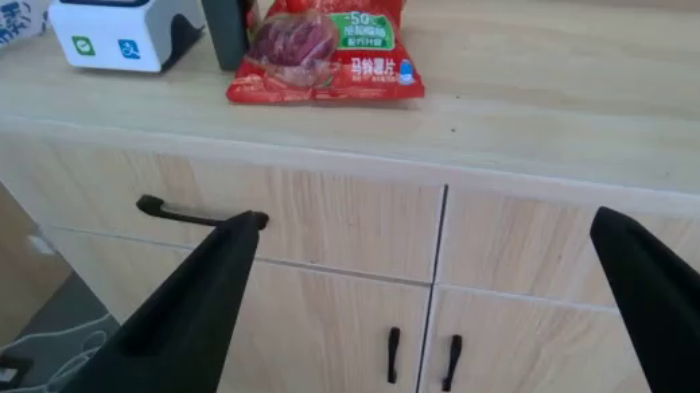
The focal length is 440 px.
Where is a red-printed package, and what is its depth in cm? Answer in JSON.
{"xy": [326, 54], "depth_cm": 37.9}
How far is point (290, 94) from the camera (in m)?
0.384
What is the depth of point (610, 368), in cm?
56.7
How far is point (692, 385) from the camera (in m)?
0.080
